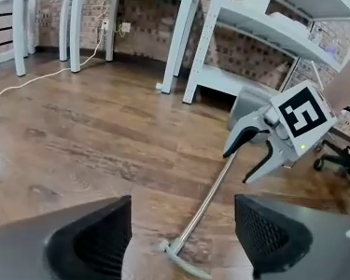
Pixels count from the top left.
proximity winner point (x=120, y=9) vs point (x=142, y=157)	point (x=142, y=157)
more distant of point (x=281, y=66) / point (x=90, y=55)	point (x=90, y=55)
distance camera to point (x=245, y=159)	53.8 centimeters
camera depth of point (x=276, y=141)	19.7 centimeters
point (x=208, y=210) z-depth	34.7 centimeters
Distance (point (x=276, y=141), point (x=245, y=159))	37.0 centimeters
